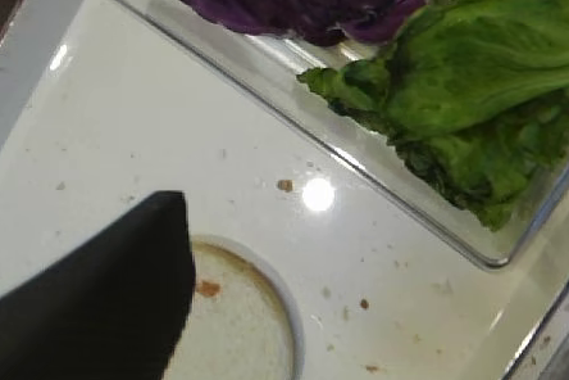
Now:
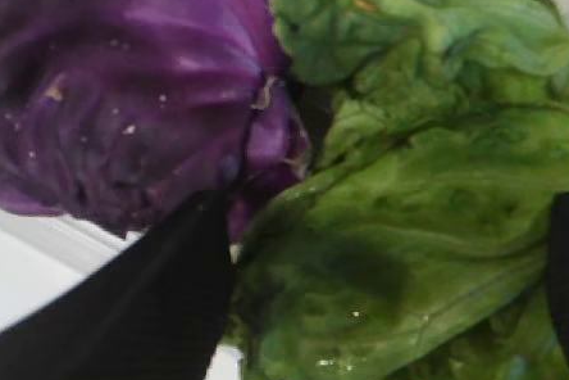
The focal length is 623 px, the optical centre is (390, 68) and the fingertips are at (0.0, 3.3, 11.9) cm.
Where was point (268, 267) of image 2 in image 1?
[410, 51]
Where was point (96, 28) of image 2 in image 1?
out of view
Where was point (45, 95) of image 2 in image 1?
out of view
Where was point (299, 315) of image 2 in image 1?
[420, 83]
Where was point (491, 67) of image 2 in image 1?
out of view
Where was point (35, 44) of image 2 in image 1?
out of view
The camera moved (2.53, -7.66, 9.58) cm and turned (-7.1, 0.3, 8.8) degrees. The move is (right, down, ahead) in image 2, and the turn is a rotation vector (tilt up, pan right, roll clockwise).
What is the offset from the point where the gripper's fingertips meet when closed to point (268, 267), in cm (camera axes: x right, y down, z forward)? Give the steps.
In image 1: (410, 51)
Lens distortion: small
With the camera's turn undone = (410, 51) rotated by (7.1, -0.3, -8.8) degrees = (398, -29)
Disparity in y = -29 - 267 = -296 px
Pixels from centre = -29 - 68 = -97 px
Depth = (focal length · move down - pixels from centre · move ahead) / disparity = (623 · (-7.66) - (-97) · 9.58) / (-296) = (-4772.18 - (-929.26)) / (-296) = -3842.92 / (-296) = 13.0 cm
Right of the camera = (x - centre x) · depth / focal length = (268 - 390) · 13.0 / 623 = -2.5 cm
Down from the camera = (y - centre y) · depth / focal length = (267 - 68) · 13.0 / 623 = 4.2 cm
Offset = (right, down, depth) - fingertips = (-2.5, 4.2, 13.0) - (0.0, 3.3, 11.9) = (-2.5, 0.9, 1.1) cm
Between the fingers? maybe
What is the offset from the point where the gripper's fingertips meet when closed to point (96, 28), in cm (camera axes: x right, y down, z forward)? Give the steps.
In image 1: out of view, so can't triangulate
Depth ≈ 12.4 cm
Right of the camera = (x - centre x) · depth / focal length = (96 - 390) · 12.4 / 623 = -5.9 cm
Down from the camera = (y - centre y) · depth / focal length = (28 - 68) · 12.4 / 623 = -0.8 cm
Offset = (right, down, depth) - fingertips = (-5.9, -0.8, 12.4) - (0.0, 3.3, 11.9) = (-5.9, -4.1, 0.5) cm
Between the fingers? no
